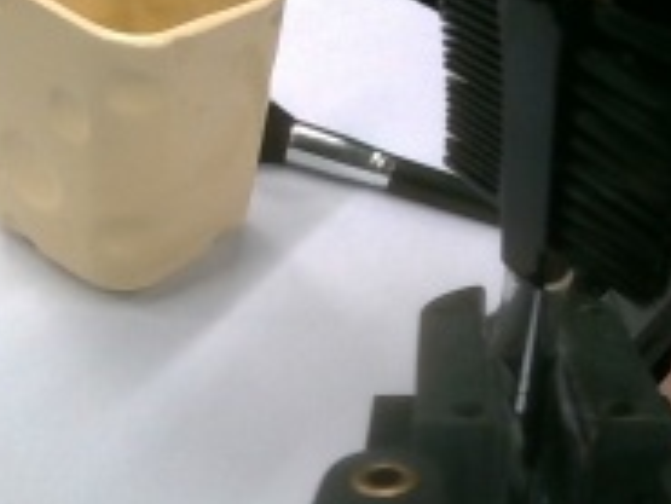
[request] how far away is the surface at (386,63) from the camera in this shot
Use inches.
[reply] Somewhere near 19.1in.
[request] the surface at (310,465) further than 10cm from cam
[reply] Yep
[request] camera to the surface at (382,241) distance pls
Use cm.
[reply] 36.2cm from the camera.
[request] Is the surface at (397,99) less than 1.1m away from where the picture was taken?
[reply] Yep
